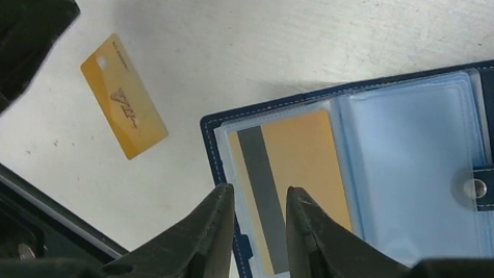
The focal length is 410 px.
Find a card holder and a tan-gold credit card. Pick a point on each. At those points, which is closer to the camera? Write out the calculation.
Card holder: pixel (409, 158), depth ≈ 20.1 cm
Tan-gold credit card: pixel (115, 83), depth ≈ 31.1 cm
Depths: 20.1 < 31.1
Answer: card holder
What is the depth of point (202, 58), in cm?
26.5
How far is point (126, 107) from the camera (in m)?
0.313
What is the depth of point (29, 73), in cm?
22.4
